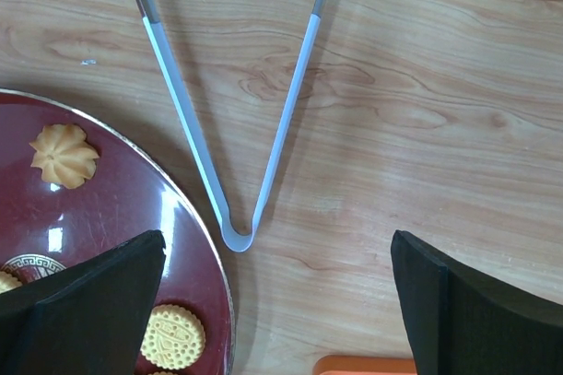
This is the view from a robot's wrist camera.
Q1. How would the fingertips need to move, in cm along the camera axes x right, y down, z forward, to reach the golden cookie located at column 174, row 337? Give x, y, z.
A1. [-7.6, 8.5, 12.6]

